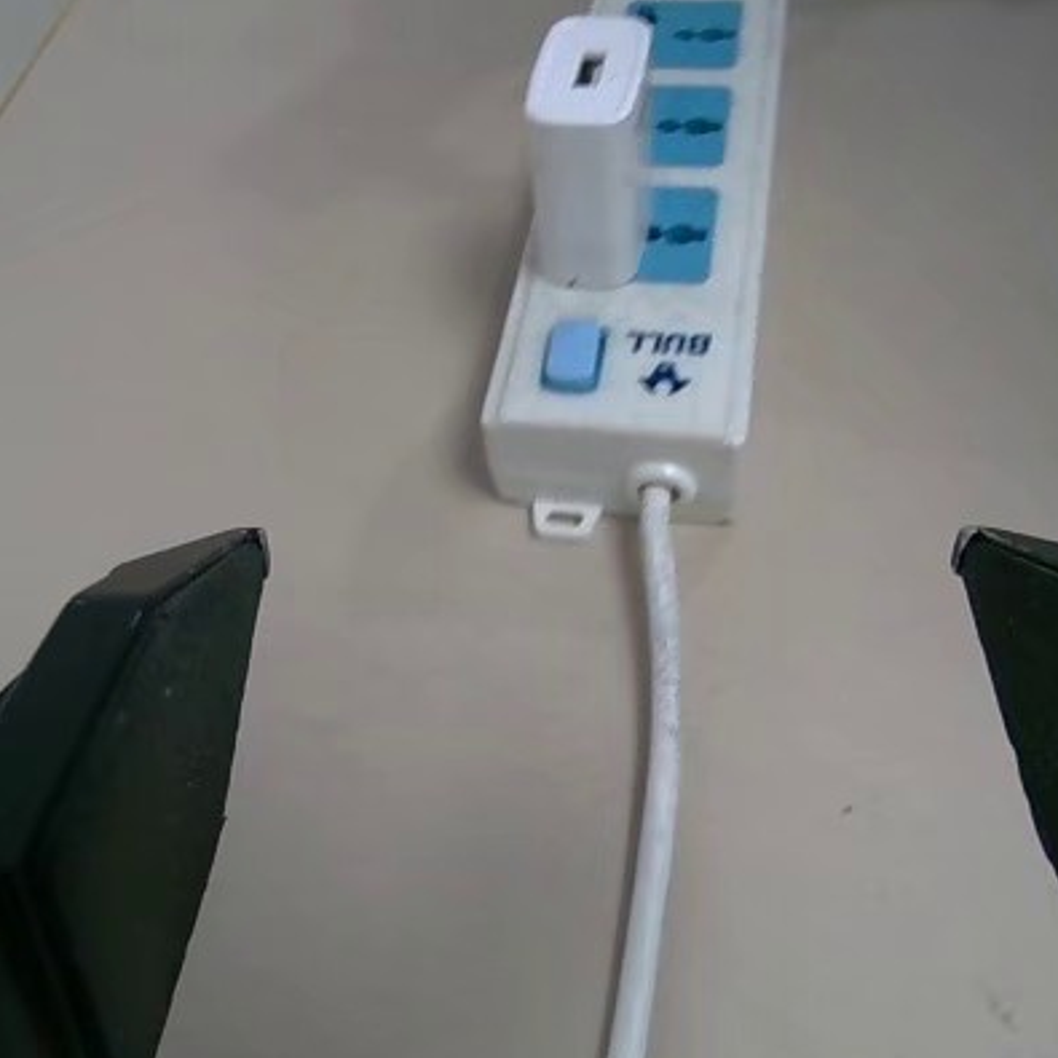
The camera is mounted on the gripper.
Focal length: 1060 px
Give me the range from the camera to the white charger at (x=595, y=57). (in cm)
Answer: Roughly 21.8 centimetres
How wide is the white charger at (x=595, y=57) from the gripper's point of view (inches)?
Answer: Roughly 0.9 inches
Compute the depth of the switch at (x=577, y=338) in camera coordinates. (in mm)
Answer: Roughly 229 millimetres
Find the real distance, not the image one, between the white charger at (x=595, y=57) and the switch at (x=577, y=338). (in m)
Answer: Roughly 0.058 metres
